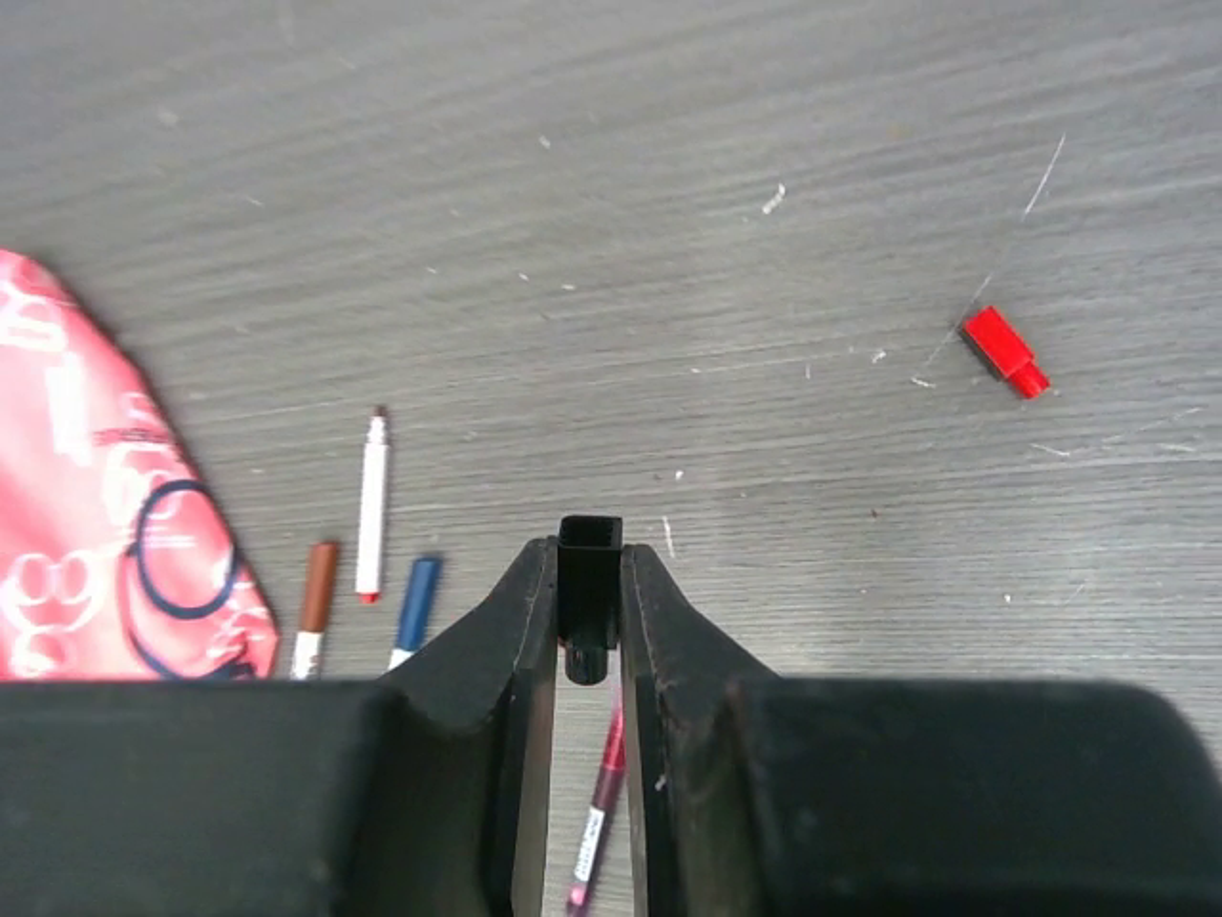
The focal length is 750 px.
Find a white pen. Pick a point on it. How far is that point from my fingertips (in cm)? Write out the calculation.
Where the fingertips would meet: at (589, 557), depth: about 14.9 cm
White pen: at (375, 440), depth: about 33.6 cm
Forward = object depth - fingertip depth = 33.6 - 14.9 = 18.7 cm
Right of the fingertips: about -9.9 cm
Down from the fingertips: about -3.0 cm
Straight-line distance = sqrt(forward^2 + right^2 + down^2) = sqrt(18.7^2 + (-9.9)^2 + (-3.0)^2) = 21.4 cm
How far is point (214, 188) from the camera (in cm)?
37.6
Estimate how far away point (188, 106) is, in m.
0.38
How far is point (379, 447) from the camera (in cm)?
33.5
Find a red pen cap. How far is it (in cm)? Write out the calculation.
Position in the image: (986, 329)
Edges: (976, 316), (1039, 392)
Apparent span = sqrt((1039 - 976)^2 + (392 - 316)^2) = 99 px
True span: about 3.3 cm
Distance = focal length * true span / apparent span = 750 * 3.3 / 99 = 25.0 cm
